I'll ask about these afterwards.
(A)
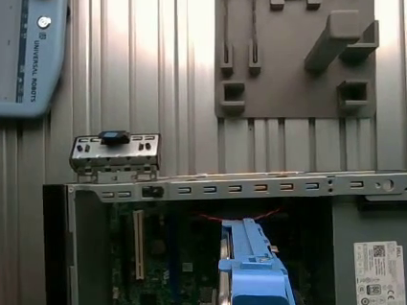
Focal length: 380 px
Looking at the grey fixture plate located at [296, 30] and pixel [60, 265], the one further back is the grey fixture plate located at [296, 30].
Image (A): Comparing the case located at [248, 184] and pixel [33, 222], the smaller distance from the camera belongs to the case located at [248, 184].
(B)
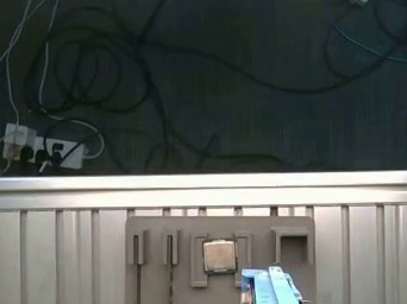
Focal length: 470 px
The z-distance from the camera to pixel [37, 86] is 54.9 inches.
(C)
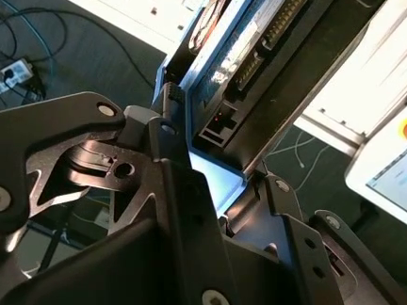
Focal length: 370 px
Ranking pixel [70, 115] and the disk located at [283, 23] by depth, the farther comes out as the disk located at [283, 23].
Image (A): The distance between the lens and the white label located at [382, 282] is 12.8 inches.
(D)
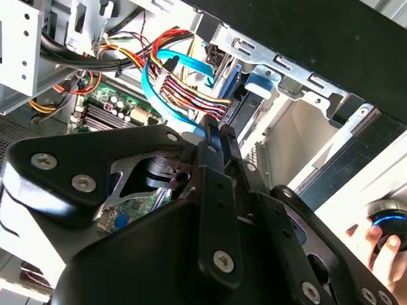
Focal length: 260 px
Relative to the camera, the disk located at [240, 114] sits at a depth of 7.0 inches.
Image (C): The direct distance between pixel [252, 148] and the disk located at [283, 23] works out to 1.7 inches.
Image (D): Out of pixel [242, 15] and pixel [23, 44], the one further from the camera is pixel [23, 44].
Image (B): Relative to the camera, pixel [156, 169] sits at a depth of 52.9 inches.
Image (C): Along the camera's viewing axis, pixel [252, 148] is 5.3 inches out.
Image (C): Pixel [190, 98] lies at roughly 6.0 inches from the camera.
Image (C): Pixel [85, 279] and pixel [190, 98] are 3.9 inches apart.
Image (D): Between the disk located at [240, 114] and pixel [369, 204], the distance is 13.2 inches.
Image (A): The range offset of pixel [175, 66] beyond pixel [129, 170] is 5.1 inches.
